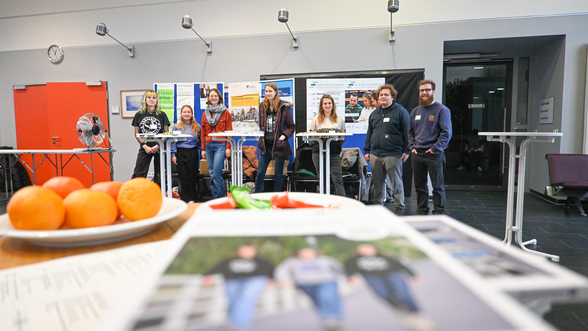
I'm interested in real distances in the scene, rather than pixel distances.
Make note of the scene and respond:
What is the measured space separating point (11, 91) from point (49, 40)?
1.31 m

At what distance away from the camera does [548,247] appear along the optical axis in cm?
278

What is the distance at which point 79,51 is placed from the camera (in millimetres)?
6016

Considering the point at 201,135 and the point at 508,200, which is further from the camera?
the point at 201,135

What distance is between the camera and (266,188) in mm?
4914

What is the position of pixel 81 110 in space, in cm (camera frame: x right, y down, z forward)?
(-405, -105, 599)

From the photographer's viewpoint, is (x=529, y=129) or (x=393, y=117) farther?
(x=529, y=129)

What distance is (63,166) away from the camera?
19.0 feet

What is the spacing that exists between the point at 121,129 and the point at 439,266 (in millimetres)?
6636

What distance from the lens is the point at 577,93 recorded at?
4.62m

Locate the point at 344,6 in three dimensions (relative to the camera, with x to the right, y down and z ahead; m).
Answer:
(0.83, -2.63, 5.18)

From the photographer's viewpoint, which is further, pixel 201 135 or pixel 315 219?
pixel 201 135

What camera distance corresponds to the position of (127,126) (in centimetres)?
590

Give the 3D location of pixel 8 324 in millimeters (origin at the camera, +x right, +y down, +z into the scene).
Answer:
(-287, 160, 316)

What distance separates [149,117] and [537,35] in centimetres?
579

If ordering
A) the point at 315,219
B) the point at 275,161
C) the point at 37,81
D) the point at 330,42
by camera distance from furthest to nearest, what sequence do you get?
1. the point at 37,81
2. the point at 330,42
3. the point at 275,161
4. the point at 315,219

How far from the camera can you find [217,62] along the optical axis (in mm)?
5578

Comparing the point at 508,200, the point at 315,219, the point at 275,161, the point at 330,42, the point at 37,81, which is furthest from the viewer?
the point at 37,81

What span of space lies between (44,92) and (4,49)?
128cm

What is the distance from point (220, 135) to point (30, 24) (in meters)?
5.77

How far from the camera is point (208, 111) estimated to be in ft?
14.4

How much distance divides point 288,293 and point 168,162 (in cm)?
377

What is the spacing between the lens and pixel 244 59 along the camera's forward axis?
5.51m
